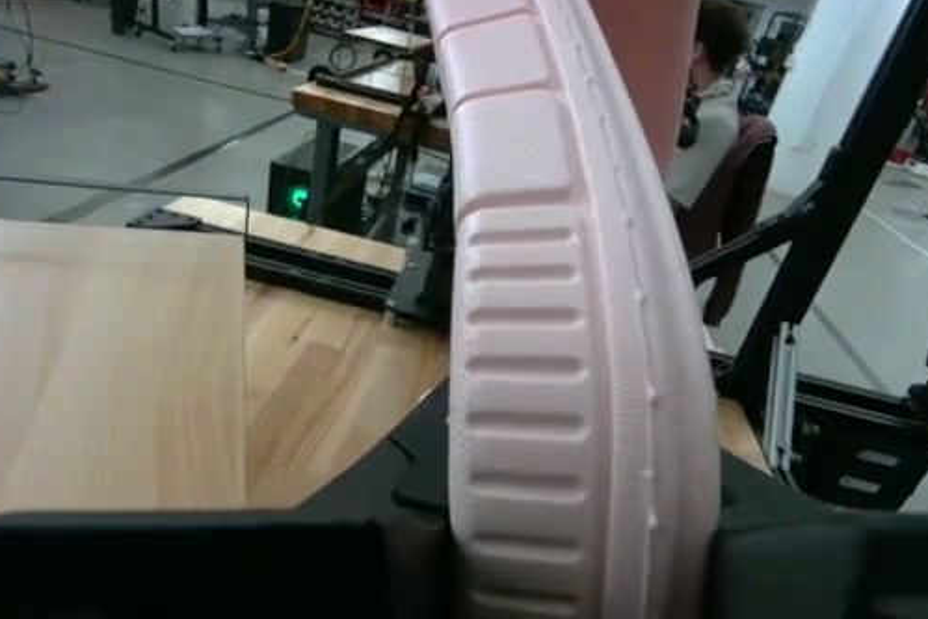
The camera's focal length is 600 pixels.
| the pink slide at (584, 450) distance from fingertips | 0.05m |
